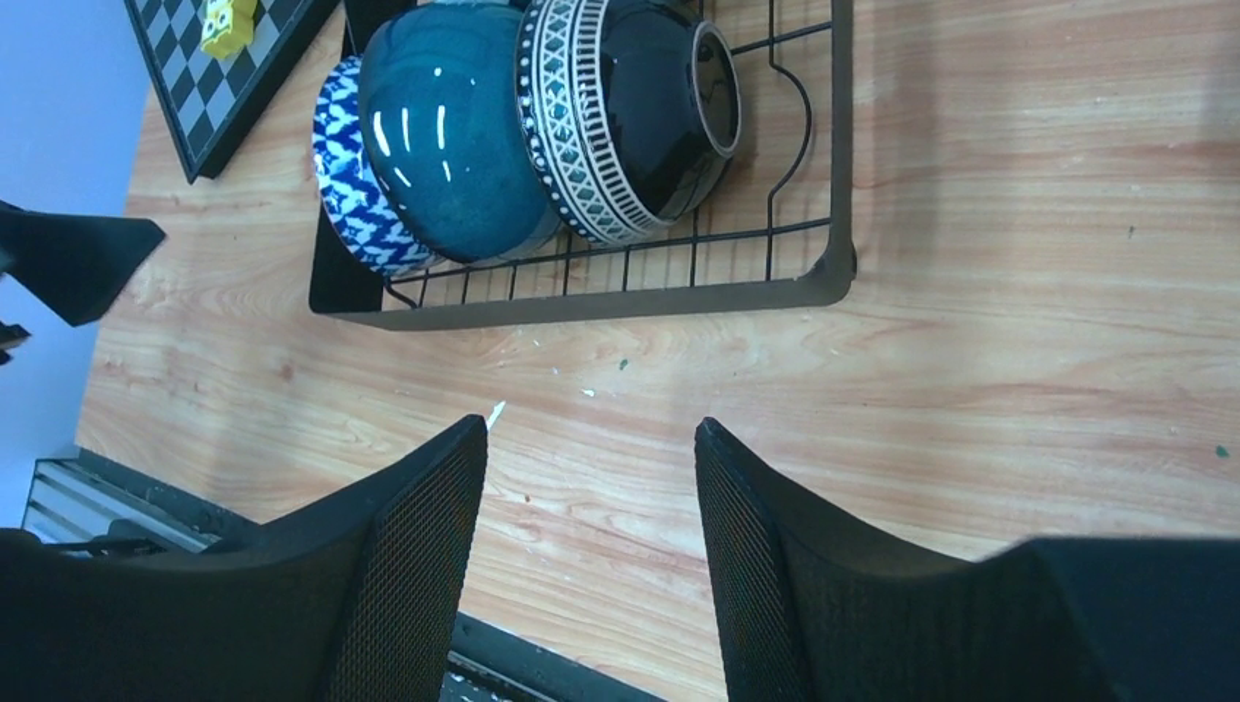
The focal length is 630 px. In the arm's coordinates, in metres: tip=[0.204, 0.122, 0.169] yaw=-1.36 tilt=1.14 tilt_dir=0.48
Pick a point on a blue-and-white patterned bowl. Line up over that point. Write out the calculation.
Blue-and-white patterned bowl: at (376, 237)
Where the gripper would land: (780, 452)
Gap right in the picture ≈ -0.168 m
Gap up in the picture ≈ 0.104 m
Picture right, in the arm's axes = (cos(yaw), sin(yaw)) = (cos(-1.36), sin(-1.36)) = (0.209, -0.978)
Picture up, in the arm's axes = (-sin(yaw), cos(yaw)) = (0.978, 0.209)
Move = gap right · picture right + gap up · picture up = -0.168 · (0.209, -0.978) + 0.104 · (0.978, 0.209) = (0.067, 0.186) m
New position = tip + move = (0.204, 0.122) + (0.067, 0.186) = (0.271, 0.308) m
Length of the move = √(0.067² + 0.186²) = 0.198 m
Lined up before moving (within 0.02 m)? 0.198 ≥ 0.02, so no
